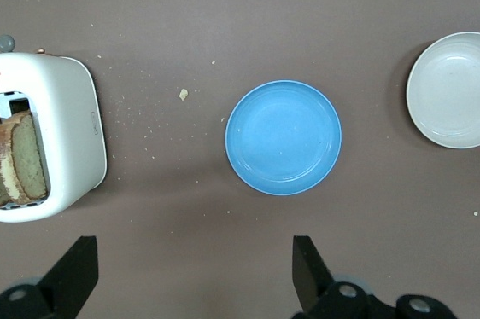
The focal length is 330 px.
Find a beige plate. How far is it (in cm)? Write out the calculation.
Pixel: (452, 89)
Edge pixels: (446, 36), (446, 147)
Size in pixels = 147 - 36 = 111 px
Physical size ≈ 18.9 cm
Distance from the camera = focal length · physical size / size in pixels = 330 · 18.9 / 111 = 56.2 cm
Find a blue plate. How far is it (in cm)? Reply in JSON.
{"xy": [283, 136], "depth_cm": 57.9}
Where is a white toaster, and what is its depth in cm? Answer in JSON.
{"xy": [68, 131], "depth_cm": 44.4}
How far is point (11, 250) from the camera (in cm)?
59.9
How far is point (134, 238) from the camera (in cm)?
60.0
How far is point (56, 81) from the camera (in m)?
0.437
